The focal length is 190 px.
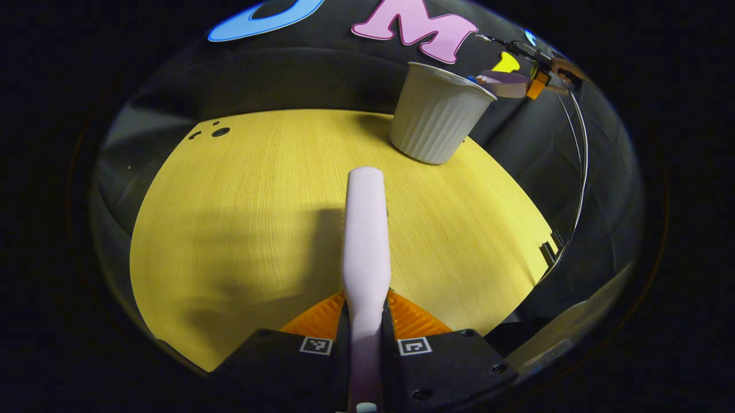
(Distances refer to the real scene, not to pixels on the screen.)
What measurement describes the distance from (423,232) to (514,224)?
11.84 inches

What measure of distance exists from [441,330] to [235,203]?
311 mm

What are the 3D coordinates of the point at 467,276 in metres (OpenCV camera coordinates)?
(0.159, 0.119, 0.247)

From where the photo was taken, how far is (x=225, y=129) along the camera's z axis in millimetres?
340

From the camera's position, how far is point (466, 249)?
0.28 metres

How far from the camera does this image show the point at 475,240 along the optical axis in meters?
0.30

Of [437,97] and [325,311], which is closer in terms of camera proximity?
[325,311]

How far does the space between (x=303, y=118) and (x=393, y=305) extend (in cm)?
53.5

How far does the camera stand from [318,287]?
0.638 ft

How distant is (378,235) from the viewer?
13.2cm

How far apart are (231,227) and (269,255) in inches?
3.19

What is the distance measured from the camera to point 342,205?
283 millimetres

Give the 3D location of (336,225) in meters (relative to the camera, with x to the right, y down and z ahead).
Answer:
(-0.045, 0.024, 0.257)

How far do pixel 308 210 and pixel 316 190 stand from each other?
0.05 meters

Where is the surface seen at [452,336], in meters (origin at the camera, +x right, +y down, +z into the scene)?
(0.044, 0.074, 0.067)

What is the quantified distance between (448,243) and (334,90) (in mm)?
526

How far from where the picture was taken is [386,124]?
521 mm

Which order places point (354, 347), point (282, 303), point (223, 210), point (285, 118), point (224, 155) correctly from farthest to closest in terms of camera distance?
point (285, 118) → point (224, 155) → point (223, 210) → point (282, 303) → point (354, 347)

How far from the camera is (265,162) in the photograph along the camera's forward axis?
305 mm

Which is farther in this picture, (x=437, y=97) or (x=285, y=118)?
(x=285, y=118)

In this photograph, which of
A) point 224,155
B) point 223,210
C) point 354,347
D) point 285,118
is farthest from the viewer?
point 285,118

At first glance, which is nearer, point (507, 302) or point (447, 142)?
point (507, 302)

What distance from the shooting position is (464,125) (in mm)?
317
